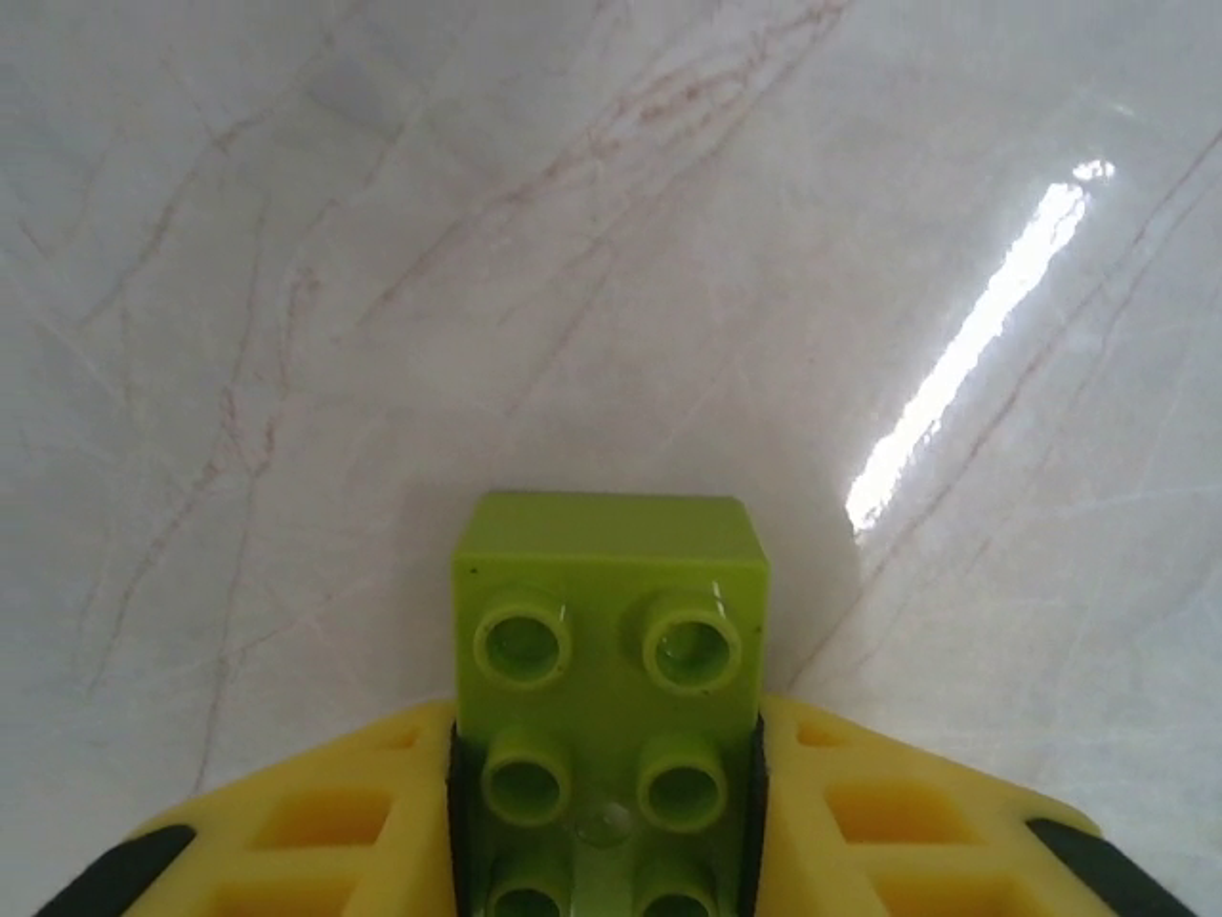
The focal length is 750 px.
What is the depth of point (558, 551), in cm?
7.4
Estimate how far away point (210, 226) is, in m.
0.084
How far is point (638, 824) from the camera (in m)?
0.081
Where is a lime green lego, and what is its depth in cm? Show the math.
Position in the image: (608, 612)
Edge pixels: (459, 704), (758, 704)
Apparent size = 758 - 459 = 299 px
Real size: about 3.1 cm
Depth = focal length * real size / apparent size = 750 * 3.1 / 299 = 7.8 cm
